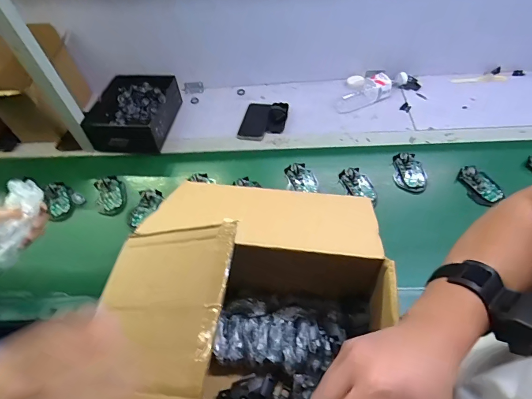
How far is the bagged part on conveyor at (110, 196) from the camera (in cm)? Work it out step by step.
Opposite edges: (110, 175), (110, 217)
Physical span: about 10.4 cm
Span in the image = 217 - 175 = 42 px
Focal length: about 340 px
Depth = focal length * physical span / span in the image = 340 * 10.4 / 42 = 84.2 cm
